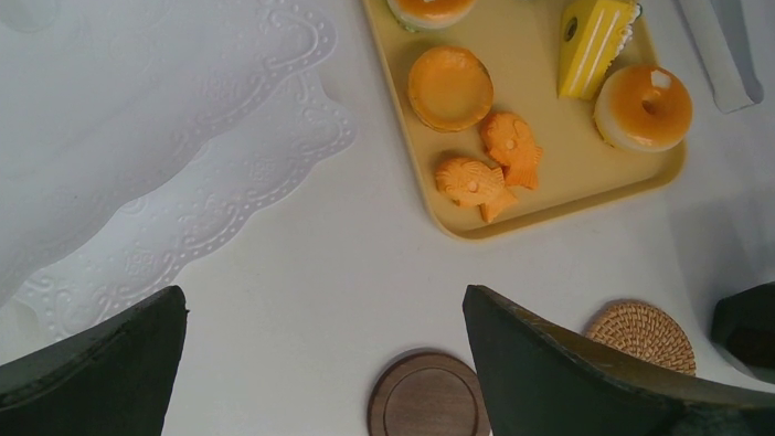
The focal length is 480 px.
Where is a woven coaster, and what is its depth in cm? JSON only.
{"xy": [632, 328], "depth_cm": 36.1}
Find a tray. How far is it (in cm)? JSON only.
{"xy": [592, 173], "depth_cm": 37.4}
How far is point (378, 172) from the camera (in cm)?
35.3
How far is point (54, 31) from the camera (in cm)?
20.4
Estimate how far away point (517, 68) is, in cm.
37.5
